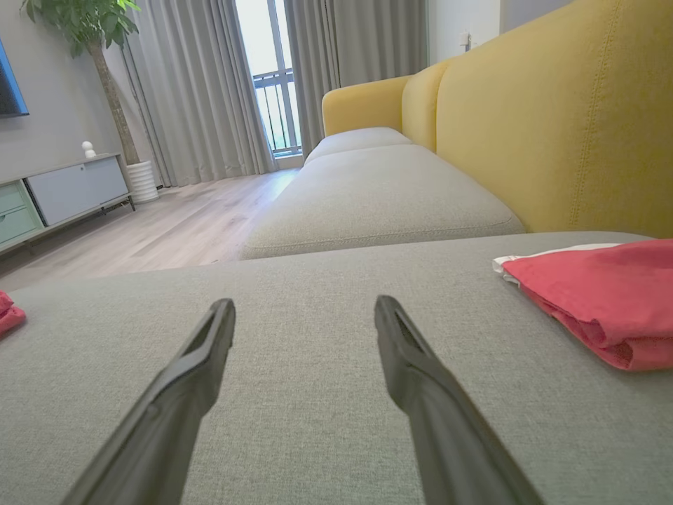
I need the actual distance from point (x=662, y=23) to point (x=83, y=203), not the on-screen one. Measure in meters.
~2.932 m
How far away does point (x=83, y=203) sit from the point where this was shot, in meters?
~2.345 m
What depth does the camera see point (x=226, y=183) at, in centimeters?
~356.4 cm
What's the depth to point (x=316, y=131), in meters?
~3.689 m
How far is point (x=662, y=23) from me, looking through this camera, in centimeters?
~48.2 cm
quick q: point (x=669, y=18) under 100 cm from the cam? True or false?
true
